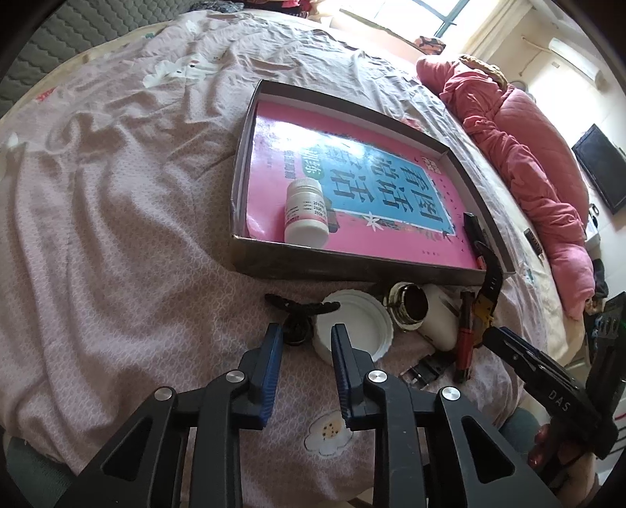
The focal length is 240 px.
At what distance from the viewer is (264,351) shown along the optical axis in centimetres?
9.2

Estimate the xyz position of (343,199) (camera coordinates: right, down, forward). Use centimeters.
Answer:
(2.9, -5.7, 19.6)

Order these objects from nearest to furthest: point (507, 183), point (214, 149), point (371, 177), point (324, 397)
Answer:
point (324, 397)
point (214, 149)
point (371, 177)
point (507, 183)

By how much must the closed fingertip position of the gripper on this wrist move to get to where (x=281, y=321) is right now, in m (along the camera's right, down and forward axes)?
(-0.015, -0.005, 0.004)

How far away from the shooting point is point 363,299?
0.490ft

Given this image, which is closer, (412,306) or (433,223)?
(412,306)

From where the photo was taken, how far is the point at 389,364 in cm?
14.9

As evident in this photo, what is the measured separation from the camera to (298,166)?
0.197 meters

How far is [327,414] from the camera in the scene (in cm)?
12.2

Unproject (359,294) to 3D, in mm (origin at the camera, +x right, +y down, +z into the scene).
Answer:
(32, 17, 150)

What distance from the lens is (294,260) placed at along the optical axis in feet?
0.430

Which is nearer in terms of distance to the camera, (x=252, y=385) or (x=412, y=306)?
(x=252, y=385)

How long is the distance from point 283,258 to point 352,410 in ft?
0.279

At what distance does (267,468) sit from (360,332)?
0.325ft

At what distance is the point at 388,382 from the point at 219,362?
81 millimetres

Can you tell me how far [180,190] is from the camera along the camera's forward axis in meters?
0.150

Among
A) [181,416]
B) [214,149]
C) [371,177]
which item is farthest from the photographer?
[371,177]

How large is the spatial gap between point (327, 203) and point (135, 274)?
14.8cm

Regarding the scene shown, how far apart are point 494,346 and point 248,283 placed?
19.9 cm

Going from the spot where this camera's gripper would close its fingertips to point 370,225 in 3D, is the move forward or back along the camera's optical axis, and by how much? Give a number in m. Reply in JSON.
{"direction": "forward", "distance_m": 0.062}

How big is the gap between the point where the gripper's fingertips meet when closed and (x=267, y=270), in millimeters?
41

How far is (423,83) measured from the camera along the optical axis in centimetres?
76.4

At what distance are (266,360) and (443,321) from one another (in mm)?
153

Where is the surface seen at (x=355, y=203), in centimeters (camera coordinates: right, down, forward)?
(4.0, -5.6, 20.0)

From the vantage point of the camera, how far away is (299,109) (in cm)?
24.6

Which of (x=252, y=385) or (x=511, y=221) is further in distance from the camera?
(x=511, y=221)

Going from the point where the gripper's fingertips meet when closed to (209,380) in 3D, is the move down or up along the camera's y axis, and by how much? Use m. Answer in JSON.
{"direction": "down", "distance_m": 0.022}
